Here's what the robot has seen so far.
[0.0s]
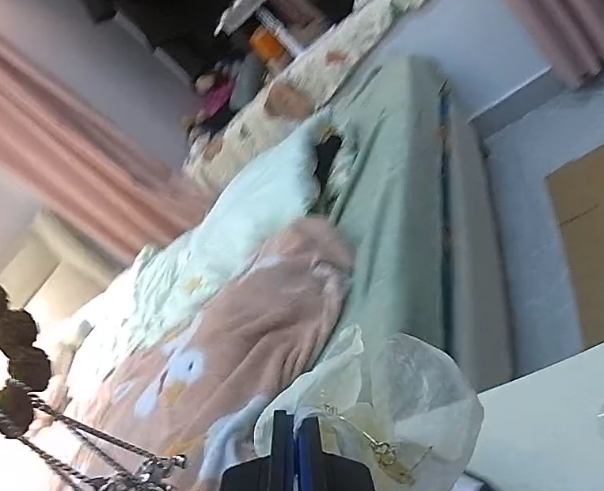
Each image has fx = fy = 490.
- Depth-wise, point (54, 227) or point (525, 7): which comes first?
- Point (525, 7).
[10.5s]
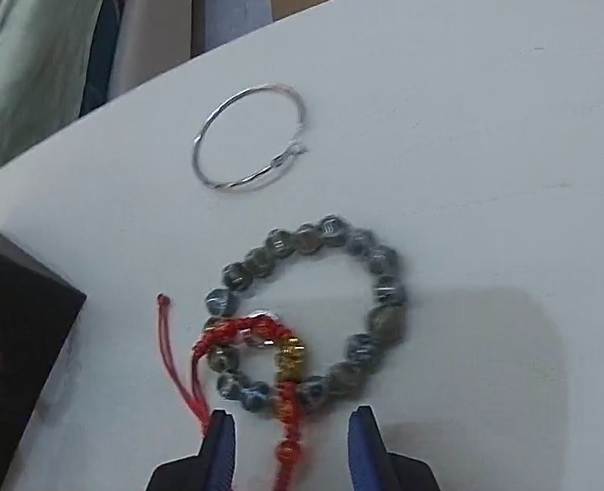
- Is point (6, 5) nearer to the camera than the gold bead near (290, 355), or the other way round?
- The gold bead near (290, 355).
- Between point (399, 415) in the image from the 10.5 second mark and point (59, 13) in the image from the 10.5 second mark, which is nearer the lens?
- Point (399, 415) in the image from the 10.5 second mark.
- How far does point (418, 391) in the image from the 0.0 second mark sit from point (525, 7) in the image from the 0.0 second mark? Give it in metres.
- 1.51 metres.
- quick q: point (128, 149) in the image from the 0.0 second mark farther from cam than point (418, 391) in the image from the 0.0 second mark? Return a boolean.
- True
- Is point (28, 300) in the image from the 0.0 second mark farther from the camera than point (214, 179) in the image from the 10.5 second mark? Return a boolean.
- True
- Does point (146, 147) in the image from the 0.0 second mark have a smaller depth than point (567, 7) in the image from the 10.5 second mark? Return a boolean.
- False
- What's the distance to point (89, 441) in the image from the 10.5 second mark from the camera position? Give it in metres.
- 0.17 metres.
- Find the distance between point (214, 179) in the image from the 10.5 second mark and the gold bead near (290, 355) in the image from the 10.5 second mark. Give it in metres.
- 0.08 metres.
